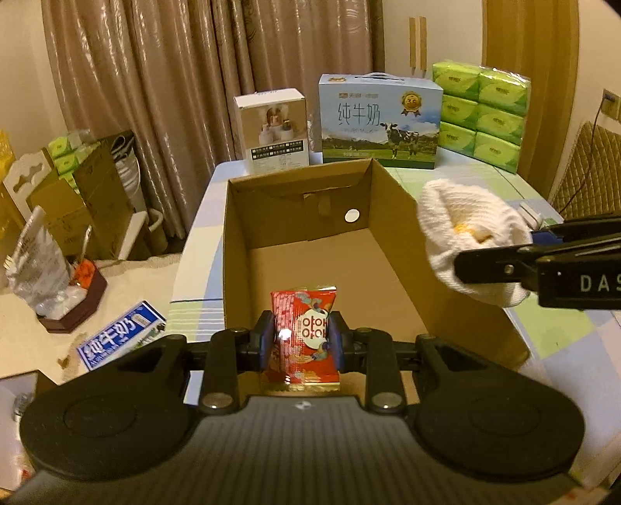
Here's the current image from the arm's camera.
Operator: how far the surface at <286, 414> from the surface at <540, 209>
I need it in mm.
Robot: 710
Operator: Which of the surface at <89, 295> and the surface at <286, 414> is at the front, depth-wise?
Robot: surface at <286, 414>
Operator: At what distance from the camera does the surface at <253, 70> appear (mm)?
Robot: 1256
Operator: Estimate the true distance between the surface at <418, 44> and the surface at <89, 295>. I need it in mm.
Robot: 1451
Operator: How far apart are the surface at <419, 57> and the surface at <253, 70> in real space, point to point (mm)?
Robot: 815
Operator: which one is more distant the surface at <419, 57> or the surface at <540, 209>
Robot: surface at <419, 57>
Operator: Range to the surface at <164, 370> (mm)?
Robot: 69
